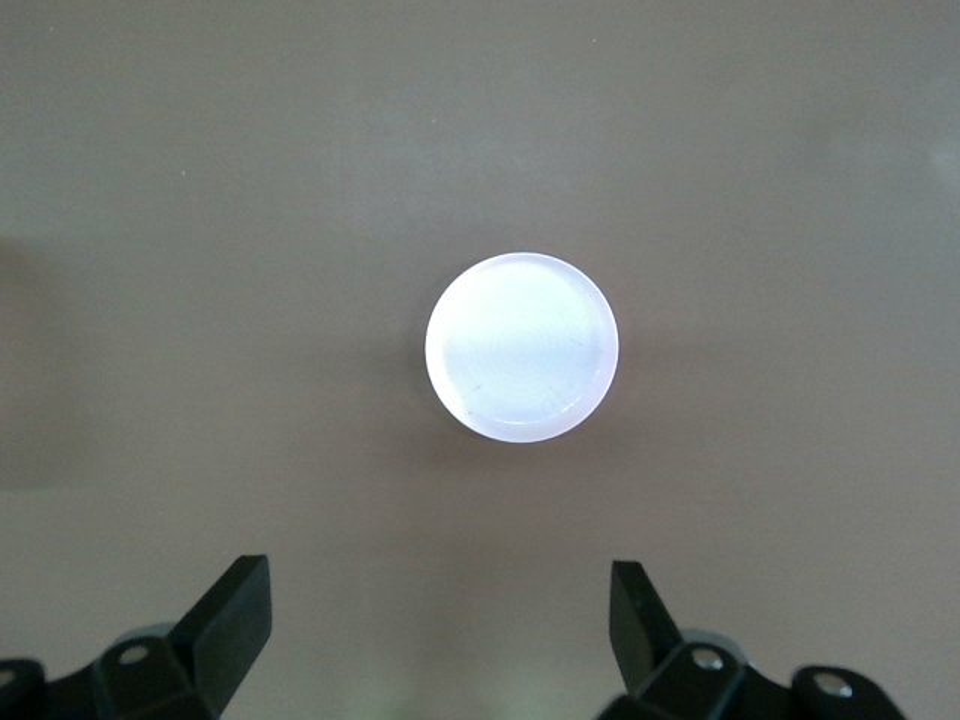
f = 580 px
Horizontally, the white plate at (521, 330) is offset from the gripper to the right.
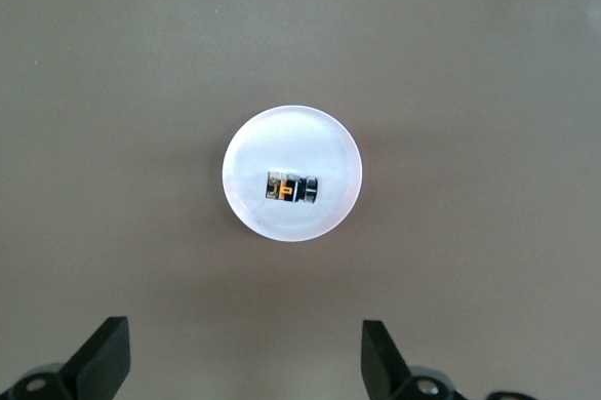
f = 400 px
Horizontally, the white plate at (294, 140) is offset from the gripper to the right.
